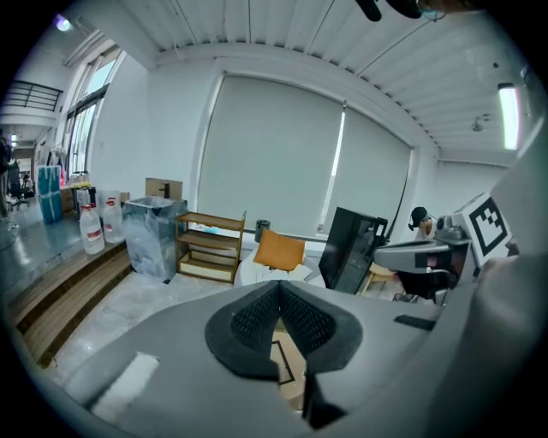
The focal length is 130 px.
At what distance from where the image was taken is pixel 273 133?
4.708 feet

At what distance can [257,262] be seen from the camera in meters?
1.296

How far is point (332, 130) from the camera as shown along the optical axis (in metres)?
1.507

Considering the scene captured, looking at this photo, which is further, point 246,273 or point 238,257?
point 238,257

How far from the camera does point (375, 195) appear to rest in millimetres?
1851

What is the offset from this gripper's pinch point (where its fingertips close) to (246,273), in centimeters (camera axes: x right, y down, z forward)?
(-30.4, 47.6, 101.9)

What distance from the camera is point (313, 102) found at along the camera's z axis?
1.377 m

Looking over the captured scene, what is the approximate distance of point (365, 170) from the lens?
171.2 cm

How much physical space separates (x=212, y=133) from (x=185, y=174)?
2.043 feet

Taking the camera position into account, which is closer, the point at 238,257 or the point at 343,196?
the point at 238,257

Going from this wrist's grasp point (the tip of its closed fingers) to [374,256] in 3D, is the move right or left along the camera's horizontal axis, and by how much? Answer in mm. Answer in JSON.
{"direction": "right", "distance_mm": 130}

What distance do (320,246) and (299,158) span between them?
1279 millimetres

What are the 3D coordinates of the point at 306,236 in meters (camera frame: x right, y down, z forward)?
(0.417, 0.293, 1.870)

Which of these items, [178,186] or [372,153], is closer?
[178,186]

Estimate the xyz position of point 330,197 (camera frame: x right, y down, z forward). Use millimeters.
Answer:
(753, -280, 1748)

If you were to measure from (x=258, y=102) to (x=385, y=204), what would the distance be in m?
2.591

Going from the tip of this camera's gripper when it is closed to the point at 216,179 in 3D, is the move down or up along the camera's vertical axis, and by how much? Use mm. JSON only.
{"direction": "up", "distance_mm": 524}

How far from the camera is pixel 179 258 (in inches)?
45.87

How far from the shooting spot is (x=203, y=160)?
4.610 ft

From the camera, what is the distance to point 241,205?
1616mm

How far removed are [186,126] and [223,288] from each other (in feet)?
6.049

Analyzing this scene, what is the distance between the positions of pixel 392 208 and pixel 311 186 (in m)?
1.785

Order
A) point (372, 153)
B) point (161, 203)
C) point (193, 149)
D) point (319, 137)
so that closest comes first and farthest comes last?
point (161, 203) < point (193, 149) < point (319, 137) < point (372, 153)

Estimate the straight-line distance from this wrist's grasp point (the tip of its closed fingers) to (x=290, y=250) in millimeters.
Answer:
1355

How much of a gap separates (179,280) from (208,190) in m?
1.106

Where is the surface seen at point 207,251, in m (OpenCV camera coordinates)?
(-0.882, 0.432, 1.474)

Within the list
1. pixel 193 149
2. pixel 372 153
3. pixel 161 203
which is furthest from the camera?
pixel 372 153
